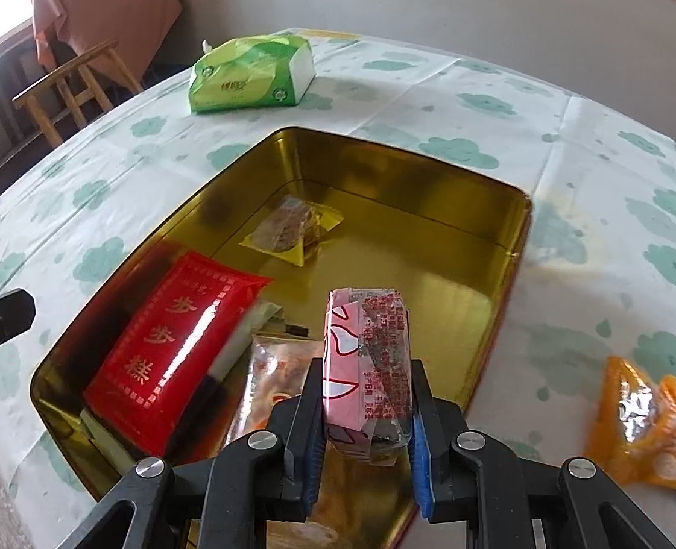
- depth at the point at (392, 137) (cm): 31.6
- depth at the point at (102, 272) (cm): 24.4
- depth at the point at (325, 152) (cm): 24.4
